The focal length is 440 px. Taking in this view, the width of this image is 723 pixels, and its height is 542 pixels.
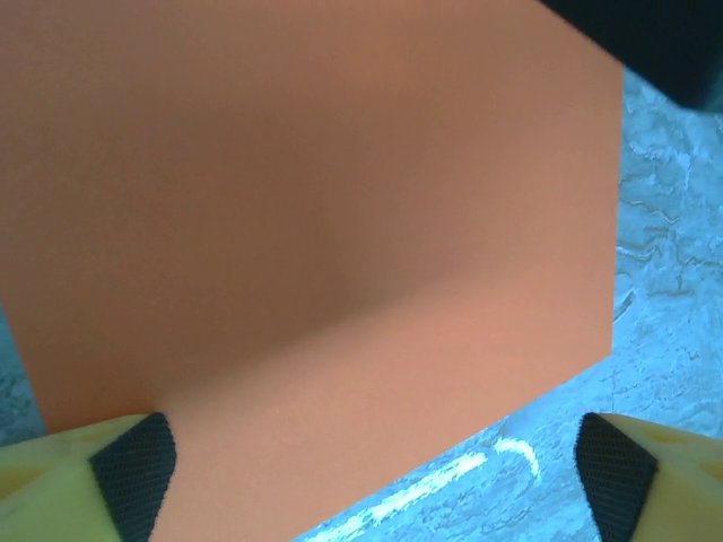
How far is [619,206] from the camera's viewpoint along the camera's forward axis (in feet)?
0.57

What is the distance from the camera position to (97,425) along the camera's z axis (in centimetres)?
8.2

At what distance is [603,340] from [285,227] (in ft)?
0.49

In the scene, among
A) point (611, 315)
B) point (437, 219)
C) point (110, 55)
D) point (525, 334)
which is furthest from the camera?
point (611, 315)

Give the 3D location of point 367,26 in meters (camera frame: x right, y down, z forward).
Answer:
(0.000, -0.058, 0.104)

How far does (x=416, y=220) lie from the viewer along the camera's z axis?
121mm

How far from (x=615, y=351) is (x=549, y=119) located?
108 mm

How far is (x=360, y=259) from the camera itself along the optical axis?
114mm

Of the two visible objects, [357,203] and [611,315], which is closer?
[357,203]

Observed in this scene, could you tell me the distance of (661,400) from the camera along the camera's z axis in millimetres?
225

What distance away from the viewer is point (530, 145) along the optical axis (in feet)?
0.46

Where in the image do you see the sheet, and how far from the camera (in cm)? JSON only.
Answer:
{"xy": [316, 225], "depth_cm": 10.6}

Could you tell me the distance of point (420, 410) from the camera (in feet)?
0.44

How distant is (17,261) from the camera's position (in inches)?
3.01

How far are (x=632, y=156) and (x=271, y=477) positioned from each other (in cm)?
17.2

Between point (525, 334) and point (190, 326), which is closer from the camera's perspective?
point (190, 326)

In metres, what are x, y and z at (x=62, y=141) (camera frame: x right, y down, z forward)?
(-0.053, -0.023, 0.077)

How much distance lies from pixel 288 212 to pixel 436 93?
52 mm
